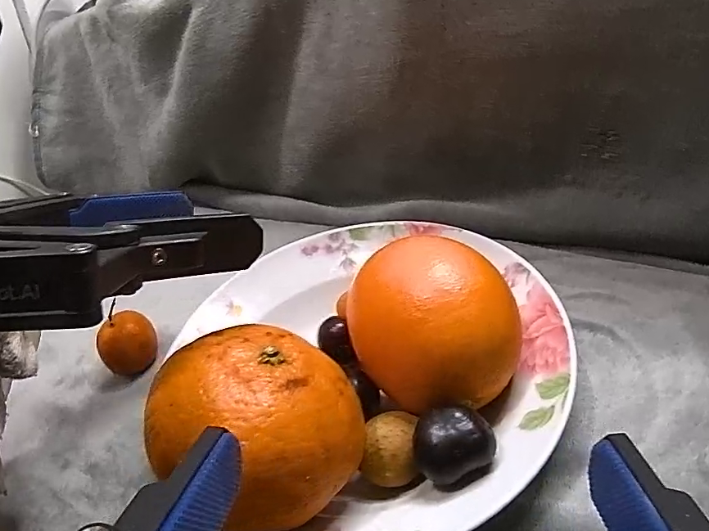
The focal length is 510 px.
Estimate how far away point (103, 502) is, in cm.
18.9
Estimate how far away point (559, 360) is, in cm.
18.2
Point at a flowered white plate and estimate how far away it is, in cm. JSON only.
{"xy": [291, 289], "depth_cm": 25.3}
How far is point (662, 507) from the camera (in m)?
0.080
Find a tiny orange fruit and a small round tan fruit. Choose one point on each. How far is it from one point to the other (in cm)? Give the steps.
Tiny orange fruit: pixel (128, 336), depth ≈ 24.1 cm
Small round tan fruit: pixel (387, 455), depth ≈ 16.8 cm
Offset in the image plane ≈ 14.8 cm
Depth offset = 24.1 - 16.8 = 7.3 cm
Straight-line distance = √(offset in the image plane² + depth offset²) = √(14.8² + 7.3²) = 16.5 cm
